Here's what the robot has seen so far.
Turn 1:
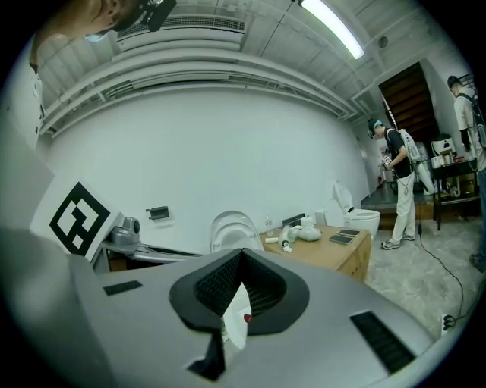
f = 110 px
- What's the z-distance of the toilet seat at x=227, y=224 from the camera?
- 79.2 cm
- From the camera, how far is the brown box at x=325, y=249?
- 54.6 cm
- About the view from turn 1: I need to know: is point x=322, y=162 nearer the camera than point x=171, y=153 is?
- Nope
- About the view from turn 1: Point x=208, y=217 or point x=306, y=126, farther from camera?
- Point x=306, y=126
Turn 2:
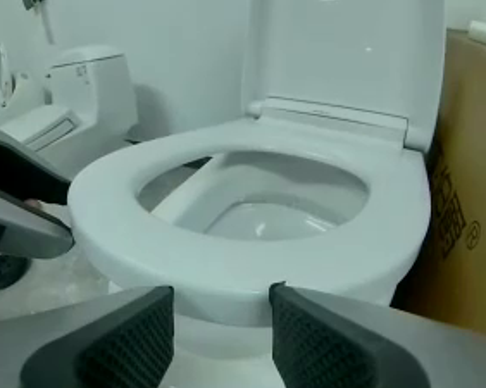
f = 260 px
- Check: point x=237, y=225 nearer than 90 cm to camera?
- Yep
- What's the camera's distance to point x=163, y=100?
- 109.9 cm
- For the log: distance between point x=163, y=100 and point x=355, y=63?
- 89.7 cm
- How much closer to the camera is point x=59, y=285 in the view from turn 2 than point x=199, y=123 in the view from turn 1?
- 32.5 cm
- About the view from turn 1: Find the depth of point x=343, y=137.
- 205.3 cm
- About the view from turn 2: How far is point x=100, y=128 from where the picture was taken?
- 87.8 cm
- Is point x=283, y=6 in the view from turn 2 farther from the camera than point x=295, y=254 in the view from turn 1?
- Nope
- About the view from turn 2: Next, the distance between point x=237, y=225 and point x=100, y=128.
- 69.8 cm
